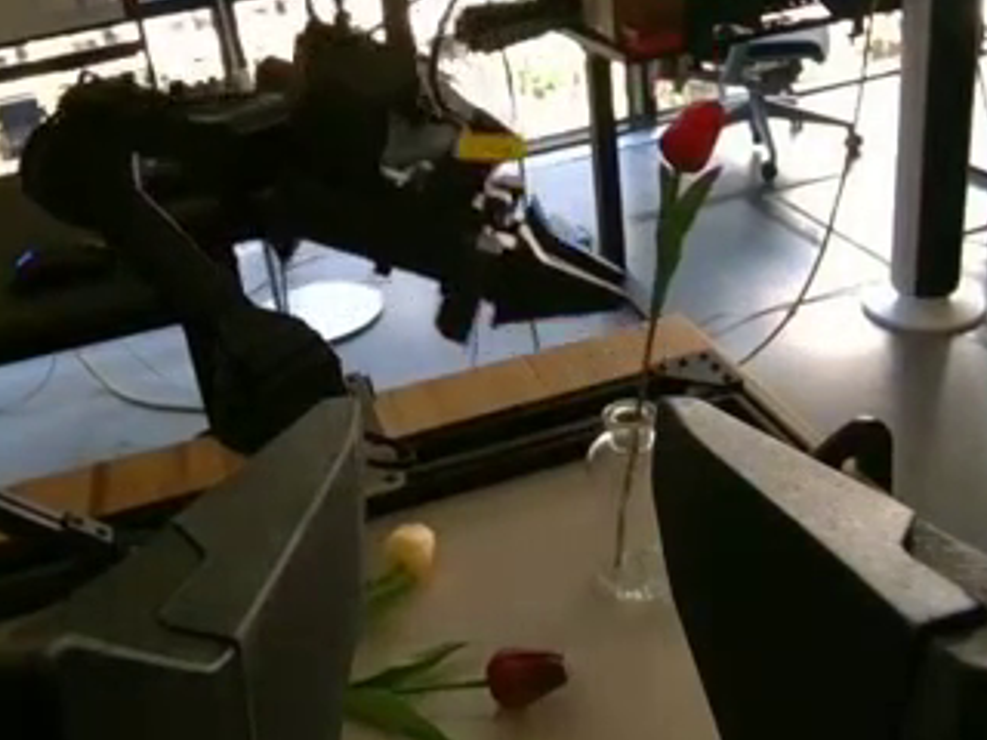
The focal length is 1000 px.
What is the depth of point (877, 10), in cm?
245.4
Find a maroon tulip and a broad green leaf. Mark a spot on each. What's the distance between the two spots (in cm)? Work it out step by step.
Maroon tulip: at (522, 670), depth ≈ 58.5 cm
Broad green leaf: at (377, 710), depth ≈ 60.0 cm
Gap across the image ≈ 9.1 cm
Depth gap = 60.0 − 58.5 = 1.5 cm
Straight-line distance = √(gap across the image² + depth gap²) = √(9.1² + 1.5²) = 9.2 cm
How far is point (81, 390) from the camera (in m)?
2.802
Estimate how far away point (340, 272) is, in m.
3.247
